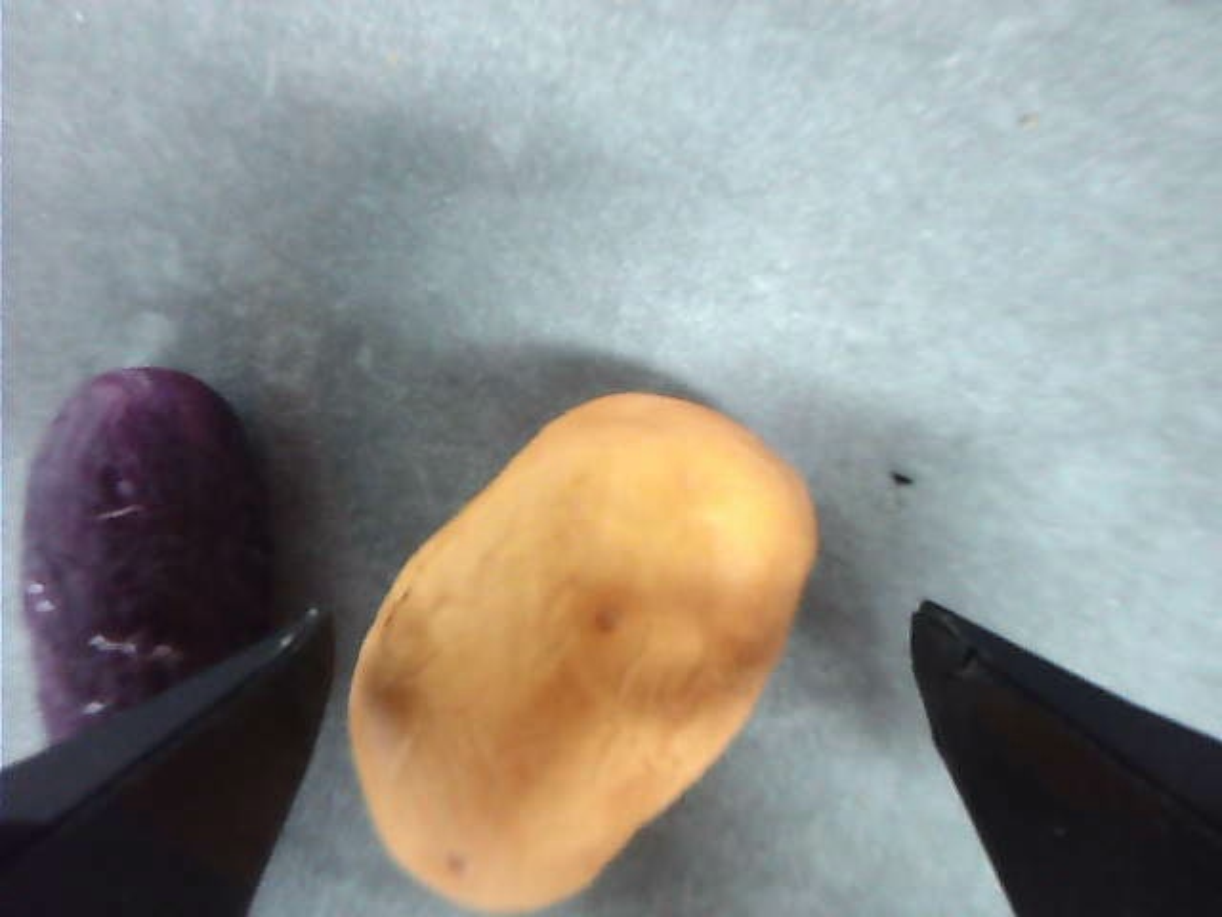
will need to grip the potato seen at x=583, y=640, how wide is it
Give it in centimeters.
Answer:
5.6 cm.
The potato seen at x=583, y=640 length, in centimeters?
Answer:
8.9 cm.
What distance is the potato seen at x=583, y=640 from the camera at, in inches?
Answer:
4.9 in.
